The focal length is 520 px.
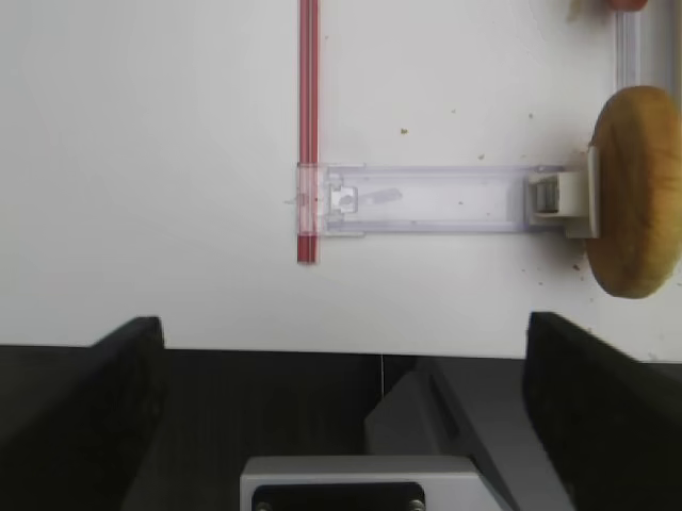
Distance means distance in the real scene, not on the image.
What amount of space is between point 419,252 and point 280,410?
640 mm

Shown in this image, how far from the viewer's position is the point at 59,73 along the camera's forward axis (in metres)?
0.286

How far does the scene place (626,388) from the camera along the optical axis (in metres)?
0.083

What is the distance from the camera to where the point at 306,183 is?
28.0 centimetres

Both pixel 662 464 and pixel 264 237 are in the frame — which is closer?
pixel 662 464

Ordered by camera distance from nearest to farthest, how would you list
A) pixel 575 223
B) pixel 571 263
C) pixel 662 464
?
1. pixel 662 464
2. pixel 575 223
3. pixel 571 263

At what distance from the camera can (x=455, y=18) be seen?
10.93 inches

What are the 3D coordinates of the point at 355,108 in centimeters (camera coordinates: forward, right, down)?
(28.0, 0.7, -6.6)

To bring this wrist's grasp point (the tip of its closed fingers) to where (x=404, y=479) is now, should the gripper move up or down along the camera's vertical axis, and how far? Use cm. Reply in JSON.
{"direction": "down", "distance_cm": 9.1}

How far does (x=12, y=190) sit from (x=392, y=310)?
21.7 cm

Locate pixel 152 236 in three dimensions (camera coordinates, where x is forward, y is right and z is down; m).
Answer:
(0.284, -0.103, 0.003)

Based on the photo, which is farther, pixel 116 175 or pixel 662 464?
pixel 116 175

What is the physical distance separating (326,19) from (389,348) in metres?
0.179

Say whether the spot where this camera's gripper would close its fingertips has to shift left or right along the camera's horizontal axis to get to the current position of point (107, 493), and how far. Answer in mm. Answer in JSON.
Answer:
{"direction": "left", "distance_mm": 37}

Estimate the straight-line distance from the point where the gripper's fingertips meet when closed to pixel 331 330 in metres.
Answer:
0.160

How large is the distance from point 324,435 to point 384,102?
2.291ft

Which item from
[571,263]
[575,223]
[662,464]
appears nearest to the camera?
[662,464]

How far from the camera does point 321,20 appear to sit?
0.281m

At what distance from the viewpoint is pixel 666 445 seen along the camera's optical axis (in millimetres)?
64

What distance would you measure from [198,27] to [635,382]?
0.887 feet

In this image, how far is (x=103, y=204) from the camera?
28.5cm

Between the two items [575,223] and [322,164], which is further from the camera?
[322,164]

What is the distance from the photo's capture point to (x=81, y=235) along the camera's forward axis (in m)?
0.286

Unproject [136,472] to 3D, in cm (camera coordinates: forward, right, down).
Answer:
(9.4, -3.7, 4.3)

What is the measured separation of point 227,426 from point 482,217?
70.2cm

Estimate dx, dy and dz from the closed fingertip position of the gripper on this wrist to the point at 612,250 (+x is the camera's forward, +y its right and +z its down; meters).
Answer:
(0.093, 0.109, -0.020)

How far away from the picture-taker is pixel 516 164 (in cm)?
27.6
